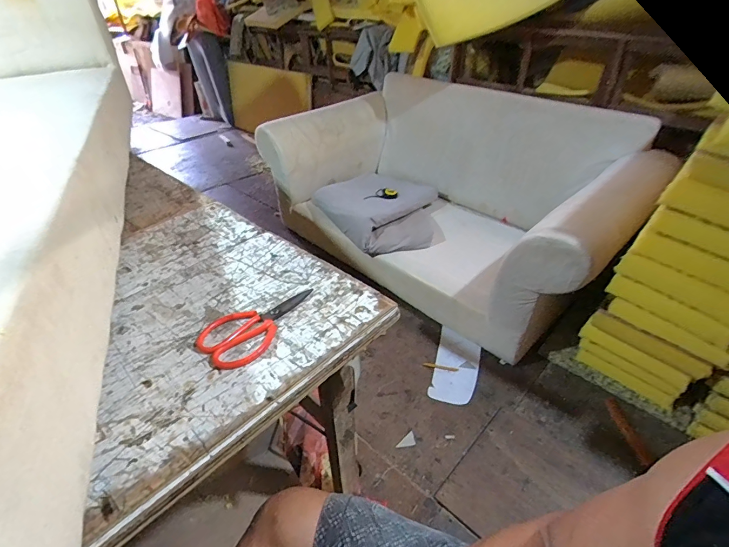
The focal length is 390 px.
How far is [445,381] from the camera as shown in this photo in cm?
137.4

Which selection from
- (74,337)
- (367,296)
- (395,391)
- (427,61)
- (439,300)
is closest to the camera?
(74,337)

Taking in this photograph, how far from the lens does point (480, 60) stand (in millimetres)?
2093

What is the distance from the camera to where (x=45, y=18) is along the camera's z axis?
1.372 m

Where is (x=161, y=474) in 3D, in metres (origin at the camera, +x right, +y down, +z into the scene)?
(-0.216, 0.214, 0.412)

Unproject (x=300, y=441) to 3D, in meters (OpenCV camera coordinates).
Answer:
(-0.183, 0.477, 1.099)

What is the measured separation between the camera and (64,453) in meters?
0.341

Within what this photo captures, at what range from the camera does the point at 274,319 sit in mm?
602

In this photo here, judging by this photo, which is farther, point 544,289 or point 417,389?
point 417,389

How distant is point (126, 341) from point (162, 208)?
0.432 meters

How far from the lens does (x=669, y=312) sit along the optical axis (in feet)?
3.476

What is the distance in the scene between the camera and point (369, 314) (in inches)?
24.25

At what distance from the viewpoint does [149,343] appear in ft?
1.879

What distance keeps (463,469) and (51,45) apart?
2.015 m

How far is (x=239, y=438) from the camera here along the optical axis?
0.460 metres

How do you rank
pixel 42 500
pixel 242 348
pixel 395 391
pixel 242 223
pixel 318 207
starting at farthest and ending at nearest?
pixel 318 207
pixel 395 391
pixel 242 223
pixel 242 348
pixel 42 500

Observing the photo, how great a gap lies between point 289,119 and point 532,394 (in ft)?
5.345

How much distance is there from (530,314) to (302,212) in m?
1.206

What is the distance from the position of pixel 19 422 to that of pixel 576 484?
1246 millimetres

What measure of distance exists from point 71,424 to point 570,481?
119.4cm

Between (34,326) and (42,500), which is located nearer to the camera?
(42,500)

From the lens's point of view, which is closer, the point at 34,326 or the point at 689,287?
the point at 34,326

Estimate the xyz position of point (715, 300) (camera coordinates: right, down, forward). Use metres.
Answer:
(0.886, 0.068, 0.978)
